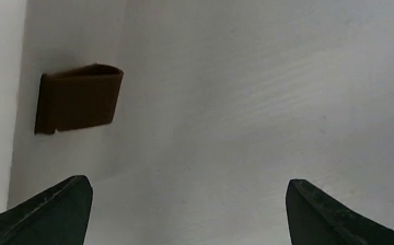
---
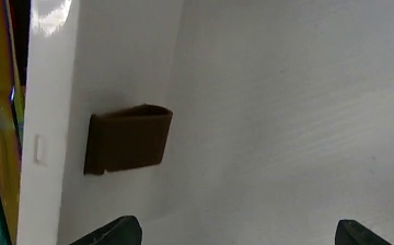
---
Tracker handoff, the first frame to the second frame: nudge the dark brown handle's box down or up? down
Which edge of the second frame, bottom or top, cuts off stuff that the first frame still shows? bottom
